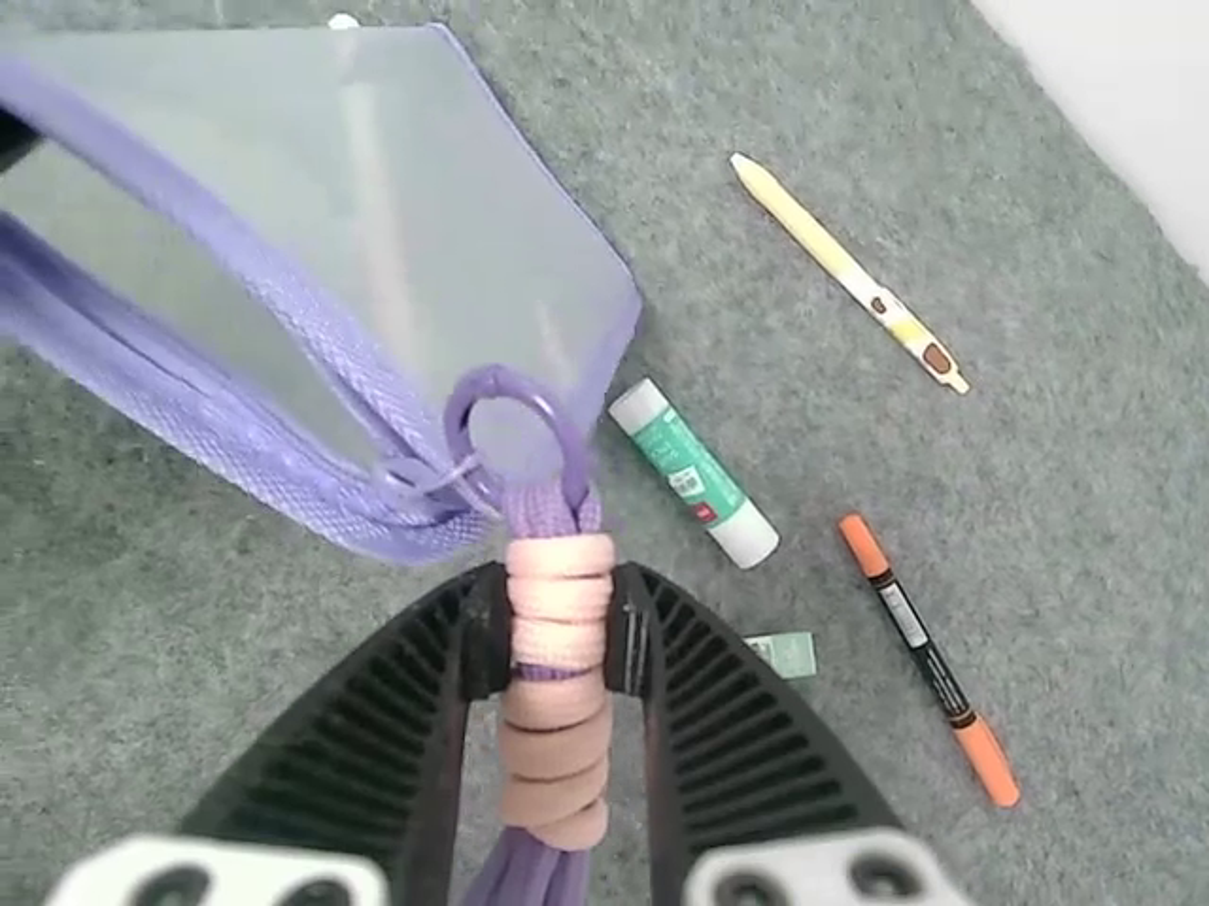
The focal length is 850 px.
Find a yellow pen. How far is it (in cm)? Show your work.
Position in the image: (851, 272)
Endpoints: (731, 156), (967, 389)
Apparent span = √((967 - 731)² + (389 - 156)²) = 332 px
Real span ≈ 14.5 cm
Distance = focal length · real span / apparent span = 850 · 14.5 / 332 = 37.1 cm
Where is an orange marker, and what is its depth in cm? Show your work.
Position in the image: (928, 661)
Endpoints: (850, 514), (1012, 804)
Apparent span = √((1012 - 850)² + (804 - 514)²) = 332 px
Real span ≈ 13.6 cm
Distance = focal length · real span / apparent span = 850 · 13.6 / 332 = 34.8 cm
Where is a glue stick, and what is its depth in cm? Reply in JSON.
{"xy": [690, 470], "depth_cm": 31.5}
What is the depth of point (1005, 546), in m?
0.376
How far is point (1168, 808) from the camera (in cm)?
38.4
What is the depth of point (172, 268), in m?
0.283
